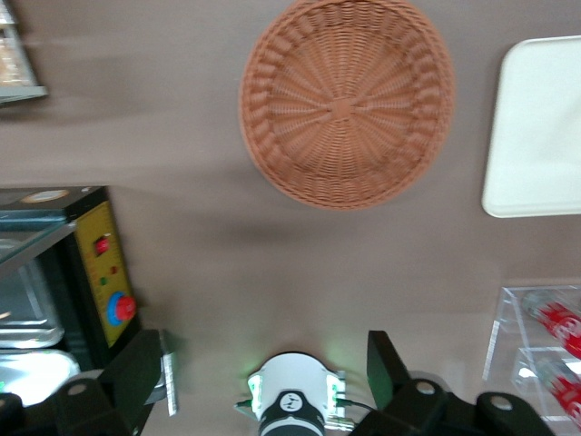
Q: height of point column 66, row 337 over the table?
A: approximately 0.124 m
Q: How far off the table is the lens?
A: approximately 0.563 m
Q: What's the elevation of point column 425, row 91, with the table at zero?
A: approximately 0.029 m
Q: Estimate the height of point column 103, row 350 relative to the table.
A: approximately 0.122 m
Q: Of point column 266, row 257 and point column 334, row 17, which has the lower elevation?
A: point column 266, row 257
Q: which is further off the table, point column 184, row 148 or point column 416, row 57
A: point column 416, row 57
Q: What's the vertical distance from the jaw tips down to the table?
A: approximately 0.433 m
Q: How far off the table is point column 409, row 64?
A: approximately 0.017 m
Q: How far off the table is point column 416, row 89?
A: approximately 0.018 m
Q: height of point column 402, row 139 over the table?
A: approximately 0.015 m
